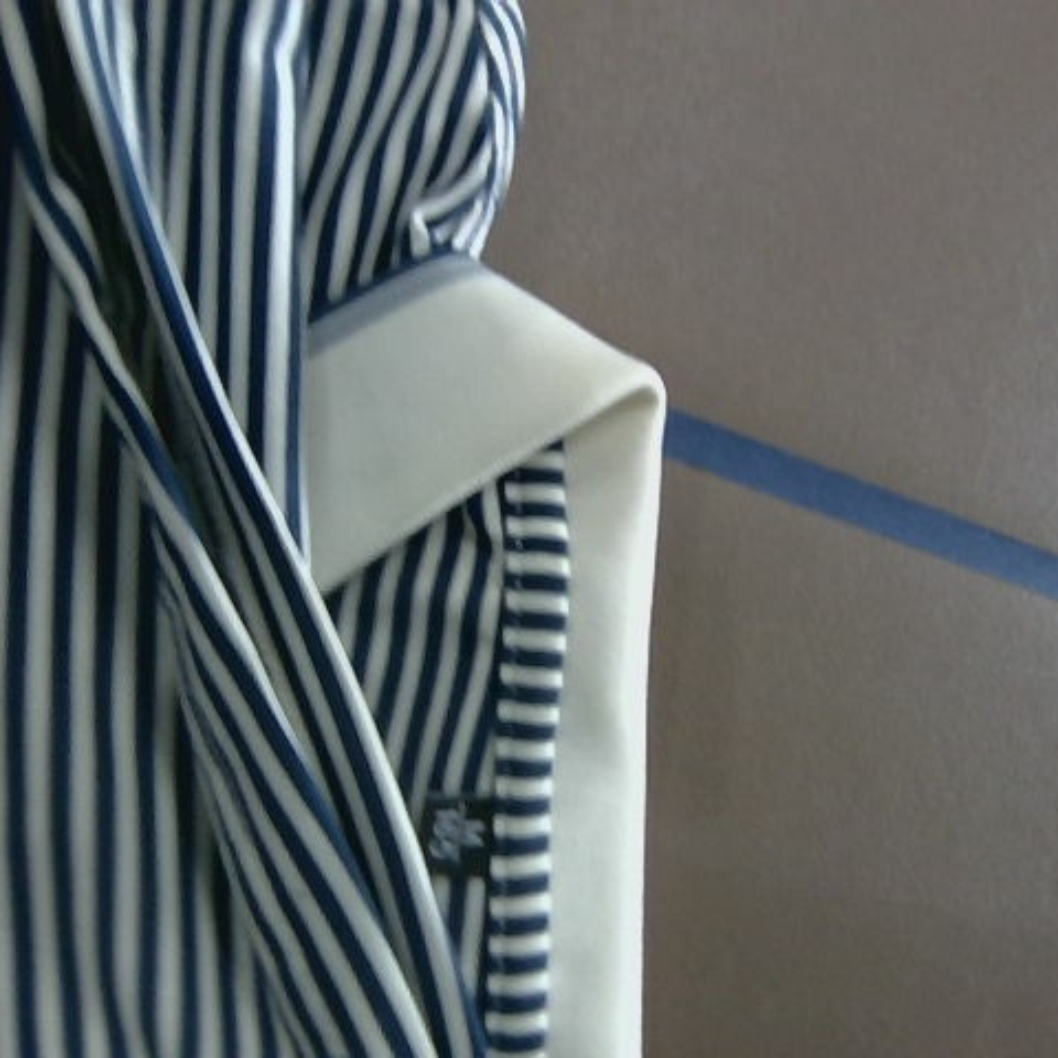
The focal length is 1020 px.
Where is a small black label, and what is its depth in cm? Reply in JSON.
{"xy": [457, 825], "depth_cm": 17.6}
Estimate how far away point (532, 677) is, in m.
0.181
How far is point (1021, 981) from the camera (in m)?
0.230
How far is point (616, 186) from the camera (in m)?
0.202
